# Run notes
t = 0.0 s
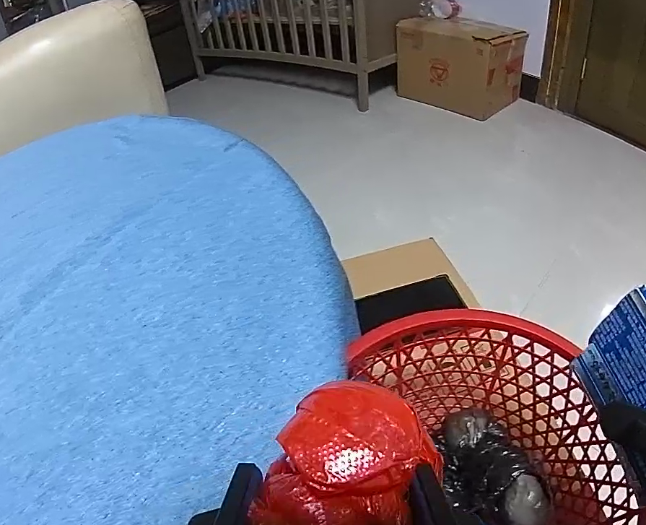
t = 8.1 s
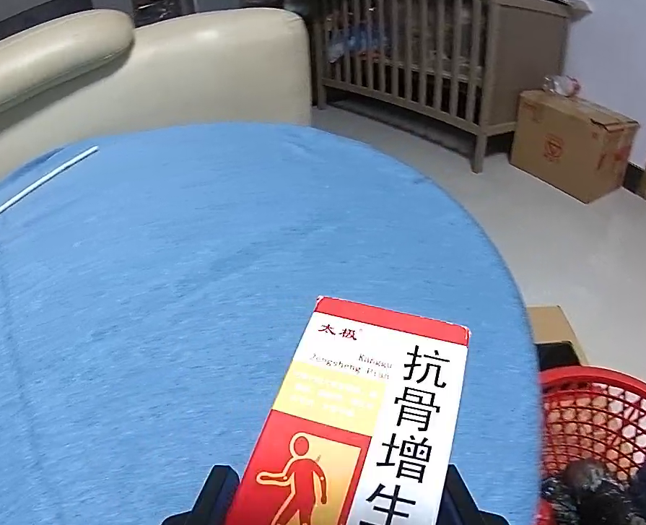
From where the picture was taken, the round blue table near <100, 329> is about 0.31 metres away.
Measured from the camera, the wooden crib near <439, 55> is 1.83 metres away.
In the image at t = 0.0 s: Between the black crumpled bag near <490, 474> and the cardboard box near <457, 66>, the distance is 1.80 metres.
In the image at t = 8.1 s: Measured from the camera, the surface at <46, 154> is 0.67 metres away.
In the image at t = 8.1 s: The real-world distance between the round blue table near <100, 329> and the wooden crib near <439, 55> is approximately 1.95 metres.
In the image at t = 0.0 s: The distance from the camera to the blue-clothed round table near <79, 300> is 0.29 metres.
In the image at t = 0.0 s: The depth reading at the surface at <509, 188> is 1.40 metres.
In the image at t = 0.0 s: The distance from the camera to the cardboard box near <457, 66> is 1.69 metres.
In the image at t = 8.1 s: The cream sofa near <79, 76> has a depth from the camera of 0.65 metres.
